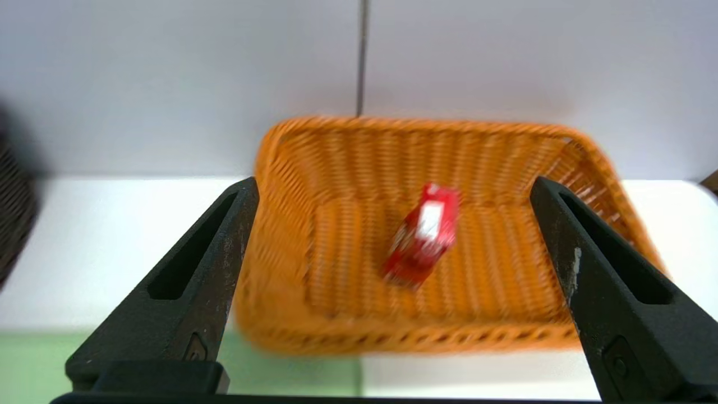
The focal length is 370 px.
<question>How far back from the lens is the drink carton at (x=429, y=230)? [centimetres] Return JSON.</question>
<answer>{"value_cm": 24.4}</answer>
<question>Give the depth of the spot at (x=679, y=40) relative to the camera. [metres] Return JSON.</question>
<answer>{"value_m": 0.276}</answer>
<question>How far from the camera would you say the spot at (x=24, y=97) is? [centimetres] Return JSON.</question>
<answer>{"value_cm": 30.7}</answer>
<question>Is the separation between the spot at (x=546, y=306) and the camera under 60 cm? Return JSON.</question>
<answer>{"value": true}</answer>
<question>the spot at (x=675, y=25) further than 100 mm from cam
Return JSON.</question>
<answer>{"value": true}</answer>
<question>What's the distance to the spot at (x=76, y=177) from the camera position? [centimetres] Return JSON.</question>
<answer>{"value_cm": 38.8}</answer>
